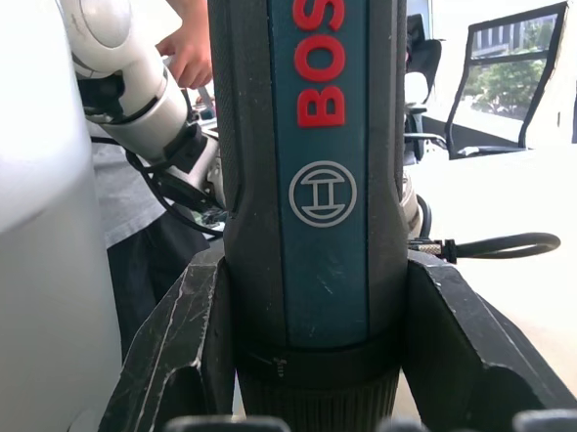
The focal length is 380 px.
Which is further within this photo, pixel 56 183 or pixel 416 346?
pixel 56 183

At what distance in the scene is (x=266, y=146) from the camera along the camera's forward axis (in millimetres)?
65

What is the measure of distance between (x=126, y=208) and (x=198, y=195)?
0.308 metres

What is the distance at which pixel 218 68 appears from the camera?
0.067 m

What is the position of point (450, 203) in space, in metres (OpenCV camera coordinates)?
(0.206, -0.016, 0.485)

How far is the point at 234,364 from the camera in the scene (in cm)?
7.8

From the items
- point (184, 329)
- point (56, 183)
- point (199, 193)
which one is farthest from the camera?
point (199, 193)

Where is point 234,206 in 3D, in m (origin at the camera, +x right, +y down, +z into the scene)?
(-0.010, -0.002, 0.071)

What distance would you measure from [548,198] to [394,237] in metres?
0.477

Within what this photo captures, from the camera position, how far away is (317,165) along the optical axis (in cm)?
6.5

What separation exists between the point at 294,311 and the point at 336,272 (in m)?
0.011

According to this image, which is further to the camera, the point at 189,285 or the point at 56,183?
the point at 56,183

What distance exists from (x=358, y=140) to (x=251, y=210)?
2.2cm

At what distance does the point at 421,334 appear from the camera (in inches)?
2.85

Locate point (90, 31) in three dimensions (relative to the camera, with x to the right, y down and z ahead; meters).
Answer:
(-0.102, -0.095, 0.192)

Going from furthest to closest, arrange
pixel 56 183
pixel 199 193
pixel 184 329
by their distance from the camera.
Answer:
pixel 199 193 > pixel 56 183 > pixel 184 329

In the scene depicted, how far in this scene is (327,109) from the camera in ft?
0.207

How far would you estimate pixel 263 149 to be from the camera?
65 mm

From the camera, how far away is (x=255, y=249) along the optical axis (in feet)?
0.230

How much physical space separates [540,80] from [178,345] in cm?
124.3

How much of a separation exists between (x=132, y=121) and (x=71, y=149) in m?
0.115

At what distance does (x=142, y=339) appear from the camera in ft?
0.199
